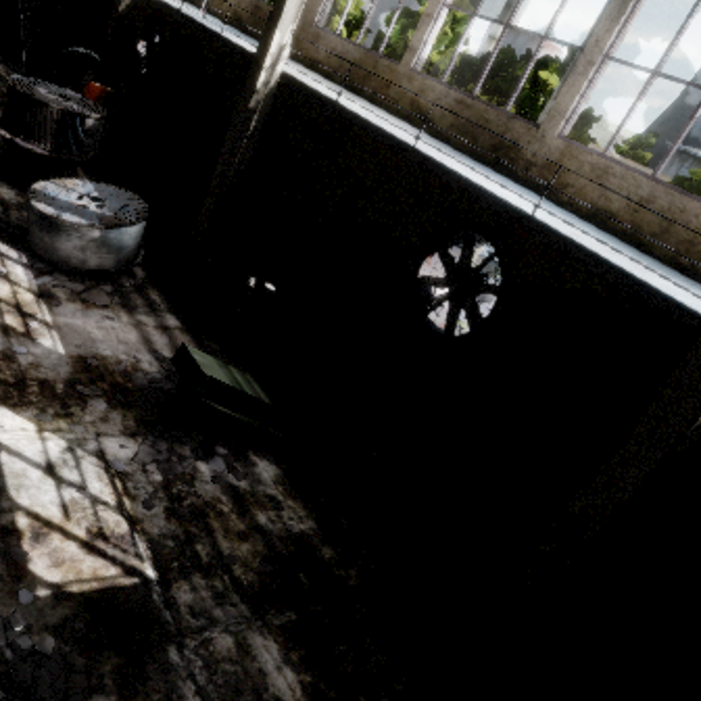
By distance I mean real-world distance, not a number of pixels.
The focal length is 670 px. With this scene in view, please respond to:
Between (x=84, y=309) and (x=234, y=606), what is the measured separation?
5775 mm

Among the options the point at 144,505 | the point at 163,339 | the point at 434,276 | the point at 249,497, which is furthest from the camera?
the point at 434,276

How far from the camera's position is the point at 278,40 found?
42.3 feet

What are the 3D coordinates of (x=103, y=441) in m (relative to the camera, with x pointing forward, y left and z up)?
(7.70, 3.01, -1.10)

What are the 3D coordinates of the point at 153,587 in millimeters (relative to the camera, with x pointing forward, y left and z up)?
(6204, 1934, -2311)

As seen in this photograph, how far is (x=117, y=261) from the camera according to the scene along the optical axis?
36.9ft

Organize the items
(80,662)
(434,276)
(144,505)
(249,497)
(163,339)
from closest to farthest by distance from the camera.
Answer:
(80,662) → (144,505) → (249,497) → (163,339) → (434,276)

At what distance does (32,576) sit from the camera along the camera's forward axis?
565 cm

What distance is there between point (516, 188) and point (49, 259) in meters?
7.87

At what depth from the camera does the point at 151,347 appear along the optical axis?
33.2ft

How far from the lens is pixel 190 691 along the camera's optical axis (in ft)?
17.9

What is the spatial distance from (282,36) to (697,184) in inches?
703

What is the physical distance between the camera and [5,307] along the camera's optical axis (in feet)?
30.2

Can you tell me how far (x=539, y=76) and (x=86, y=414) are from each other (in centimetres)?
2868

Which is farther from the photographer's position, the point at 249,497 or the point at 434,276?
the point at 434,276

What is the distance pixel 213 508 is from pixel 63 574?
2071 millimetres

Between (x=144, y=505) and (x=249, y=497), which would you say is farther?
(x=249, y=497)

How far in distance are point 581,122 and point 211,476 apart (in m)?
26.5

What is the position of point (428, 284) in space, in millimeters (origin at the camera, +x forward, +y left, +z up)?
(13513, -1441, 1263)

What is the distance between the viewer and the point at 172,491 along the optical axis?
751 cm

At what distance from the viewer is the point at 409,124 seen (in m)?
14.3

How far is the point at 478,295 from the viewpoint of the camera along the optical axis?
13.1 meters

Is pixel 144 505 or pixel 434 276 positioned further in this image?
pixel 434 276
